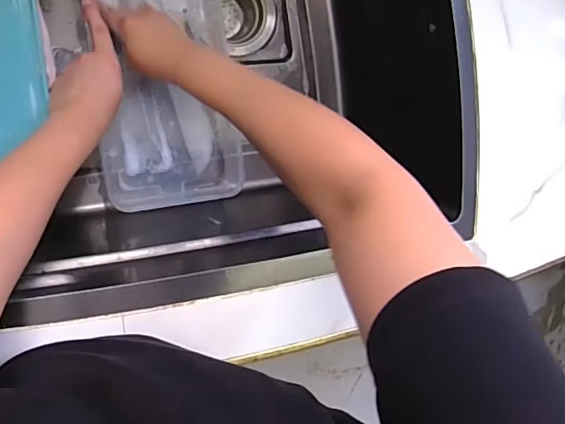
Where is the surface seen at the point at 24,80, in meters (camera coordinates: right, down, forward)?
(-0.237, -0.128, 0.427)

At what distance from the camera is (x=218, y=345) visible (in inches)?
15.84

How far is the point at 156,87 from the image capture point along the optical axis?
53.9 cm

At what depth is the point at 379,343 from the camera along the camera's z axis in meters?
0.260

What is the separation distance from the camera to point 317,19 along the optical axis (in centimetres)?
61.7

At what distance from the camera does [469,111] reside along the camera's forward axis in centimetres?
47.8

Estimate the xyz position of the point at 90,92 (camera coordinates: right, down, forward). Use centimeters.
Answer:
(-16.7, -10.8, 42.5)

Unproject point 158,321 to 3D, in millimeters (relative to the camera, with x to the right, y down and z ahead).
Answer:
(-93, 84, 379)

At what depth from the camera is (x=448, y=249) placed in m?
0.272

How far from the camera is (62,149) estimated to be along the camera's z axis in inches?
14.14

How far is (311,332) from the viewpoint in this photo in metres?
0.446

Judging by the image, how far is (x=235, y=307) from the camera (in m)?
0.407

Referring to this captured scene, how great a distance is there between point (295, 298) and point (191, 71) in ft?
0.706
